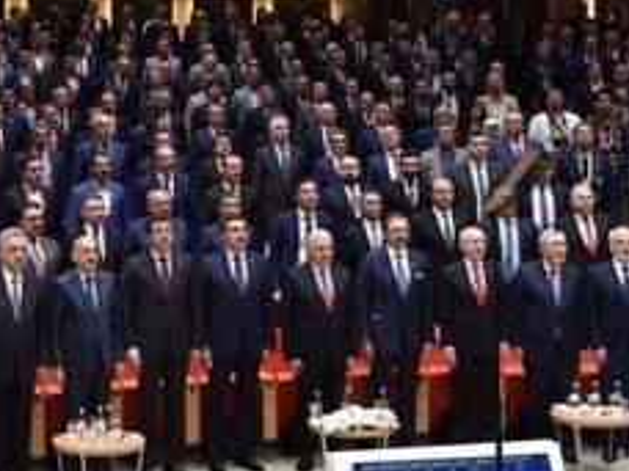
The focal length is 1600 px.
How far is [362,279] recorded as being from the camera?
8744 millimetres

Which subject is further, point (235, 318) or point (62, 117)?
point (62, 117)

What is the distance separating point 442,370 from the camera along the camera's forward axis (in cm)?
933

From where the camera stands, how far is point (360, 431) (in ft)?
26.7

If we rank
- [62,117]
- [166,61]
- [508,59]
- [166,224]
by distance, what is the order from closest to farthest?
[166,224]
[62,117]
[166,61]
[508,59]

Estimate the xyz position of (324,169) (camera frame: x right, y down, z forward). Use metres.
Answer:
(0.06, -0.41, 10.06)

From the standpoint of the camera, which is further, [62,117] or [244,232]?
[62,117]

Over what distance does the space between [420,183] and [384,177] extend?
0.23 meters

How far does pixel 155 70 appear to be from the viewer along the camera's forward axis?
39.3ft

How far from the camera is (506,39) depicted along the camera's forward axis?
16176 mm

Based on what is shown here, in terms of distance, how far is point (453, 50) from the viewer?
1484cm

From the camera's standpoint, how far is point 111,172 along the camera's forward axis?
10024mm

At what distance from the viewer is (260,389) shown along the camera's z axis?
8.92 meters

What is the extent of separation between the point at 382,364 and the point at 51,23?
7388 millimetres

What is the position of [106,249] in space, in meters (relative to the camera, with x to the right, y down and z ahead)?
(-1.18, 0.08, 9.04)

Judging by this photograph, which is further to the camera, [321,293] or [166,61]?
[166,61]

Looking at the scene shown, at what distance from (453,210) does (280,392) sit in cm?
159

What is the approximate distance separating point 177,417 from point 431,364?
1.60 m

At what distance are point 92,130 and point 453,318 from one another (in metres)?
2.88

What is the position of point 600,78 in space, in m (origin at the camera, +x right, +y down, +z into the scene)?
(2.37, -1.32, 13.63)

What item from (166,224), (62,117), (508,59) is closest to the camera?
(166,224)

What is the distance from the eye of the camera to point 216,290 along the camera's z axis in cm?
855

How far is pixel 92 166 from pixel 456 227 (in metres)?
2.22
